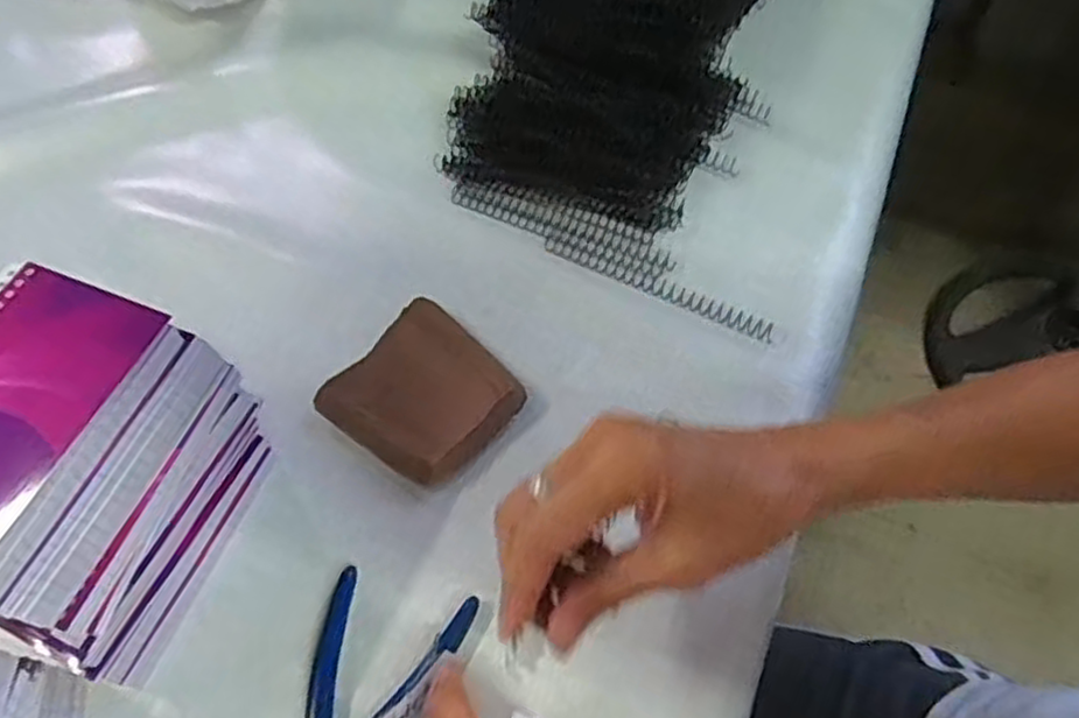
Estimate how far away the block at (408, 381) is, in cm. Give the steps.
Edges: (369, 453), (480, 342)
True size ≈ 8.6 cm
Size in pixels = √((480 − 369)² + (453 − 342)²) = 157 px
Focal length ≈ 820 px
Depth = focal length × true size ÷ size in pixels = 820 × 8.6 ÷ 157 = 44.9 cm
